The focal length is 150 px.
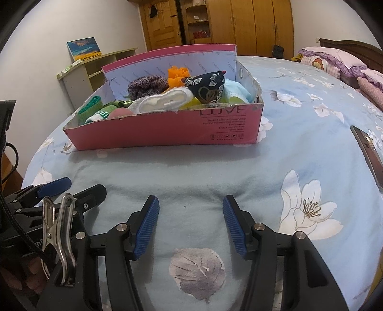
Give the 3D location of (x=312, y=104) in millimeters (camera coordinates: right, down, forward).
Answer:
(248, -117, 211)

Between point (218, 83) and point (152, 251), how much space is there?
174mm

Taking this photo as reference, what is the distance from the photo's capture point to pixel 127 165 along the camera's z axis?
0.154 metres

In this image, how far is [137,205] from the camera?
121mm

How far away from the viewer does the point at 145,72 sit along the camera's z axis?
247 millimetres

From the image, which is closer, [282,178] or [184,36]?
[282,178]

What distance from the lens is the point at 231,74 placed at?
238mm

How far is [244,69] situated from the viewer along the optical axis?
0.190 m

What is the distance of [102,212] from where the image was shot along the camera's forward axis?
0.117m

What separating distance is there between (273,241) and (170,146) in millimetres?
141

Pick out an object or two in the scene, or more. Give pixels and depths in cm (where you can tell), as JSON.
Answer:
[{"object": "phone", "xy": [368, 153]}, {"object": "dark patterned pouch", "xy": [207, 87], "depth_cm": 14.6}, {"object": "pale blue cloth", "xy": [236, 92], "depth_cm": 14.9}, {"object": "white rolled cloth", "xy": [165, 101], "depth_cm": 12.6}]

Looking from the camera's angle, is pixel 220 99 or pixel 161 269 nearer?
pixel 161 269

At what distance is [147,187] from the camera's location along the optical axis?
0.434ft

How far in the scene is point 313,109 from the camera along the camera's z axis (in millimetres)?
188

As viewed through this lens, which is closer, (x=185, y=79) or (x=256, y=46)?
(x=185, y=79)

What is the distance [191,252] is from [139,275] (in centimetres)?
4.5

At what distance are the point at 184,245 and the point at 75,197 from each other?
104mm

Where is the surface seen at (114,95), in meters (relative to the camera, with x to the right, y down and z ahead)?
(-0.183, -0.153, 0.286)
